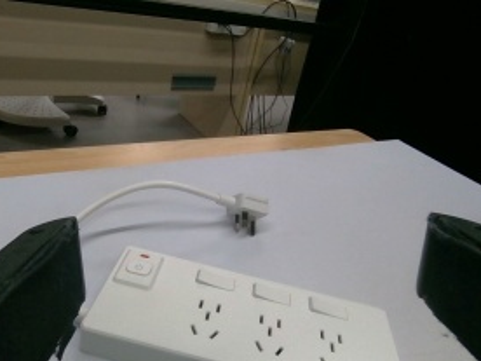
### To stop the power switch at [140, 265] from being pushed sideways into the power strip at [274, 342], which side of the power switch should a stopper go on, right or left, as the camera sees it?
right

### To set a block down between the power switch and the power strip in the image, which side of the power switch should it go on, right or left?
right

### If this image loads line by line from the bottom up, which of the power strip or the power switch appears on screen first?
the power strip

